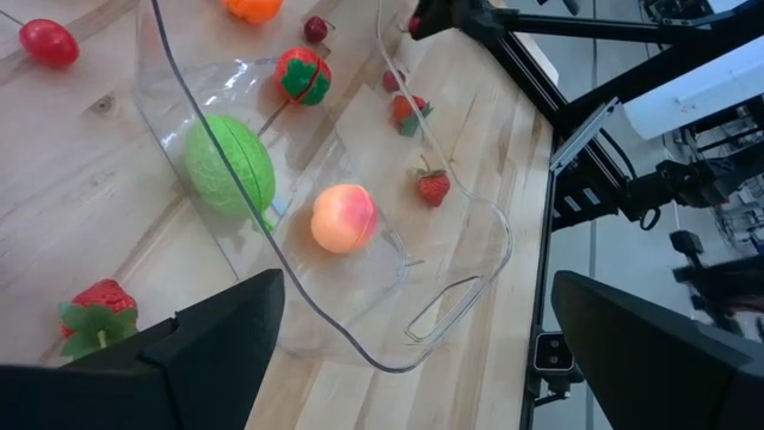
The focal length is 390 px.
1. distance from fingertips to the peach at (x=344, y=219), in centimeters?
18.1 cm
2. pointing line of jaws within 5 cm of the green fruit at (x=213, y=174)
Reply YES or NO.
NO
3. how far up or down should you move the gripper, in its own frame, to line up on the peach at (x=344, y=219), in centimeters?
down by 4.1 cm
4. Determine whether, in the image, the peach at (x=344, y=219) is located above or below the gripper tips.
above
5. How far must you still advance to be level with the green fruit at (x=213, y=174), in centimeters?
13.3 cm
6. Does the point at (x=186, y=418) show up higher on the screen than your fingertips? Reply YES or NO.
NO
